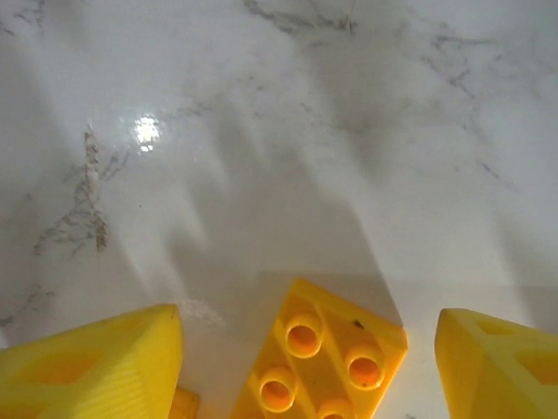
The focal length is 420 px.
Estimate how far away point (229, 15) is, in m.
0.107
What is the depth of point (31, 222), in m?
0.123
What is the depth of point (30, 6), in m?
0.116
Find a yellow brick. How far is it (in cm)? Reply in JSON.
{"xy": [323, 356], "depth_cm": 10.1}
